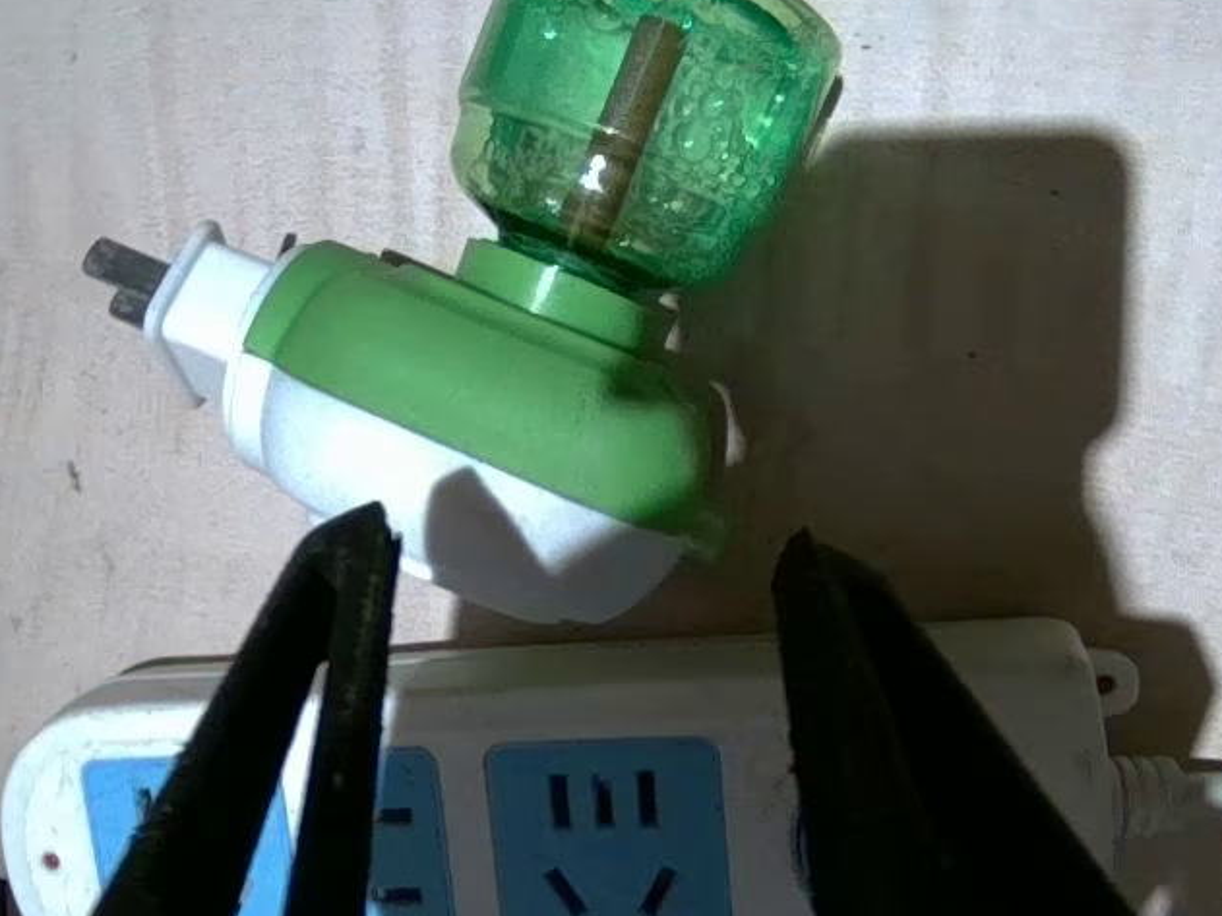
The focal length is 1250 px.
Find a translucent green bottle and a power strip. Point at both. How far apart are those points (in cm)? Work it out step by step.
Translucent green bottle: pixel (653, 66), depth ≈ 15.1 cm
Power strip: pixel (583, 806), depth ≈ 18.3 cm
Gap in the image plane ≈ 9.5 cm
Depth gap = 18.3 − 15.1 = 3.2 cm
Straight-line distance = √(gap in the image plane² + depth gap²) = √(9.5² + 3.2²) = 10.0 cm
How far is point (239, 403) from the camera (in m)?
0.17
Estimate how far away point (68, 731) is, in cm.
20.3
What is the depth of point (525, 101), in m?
0.15
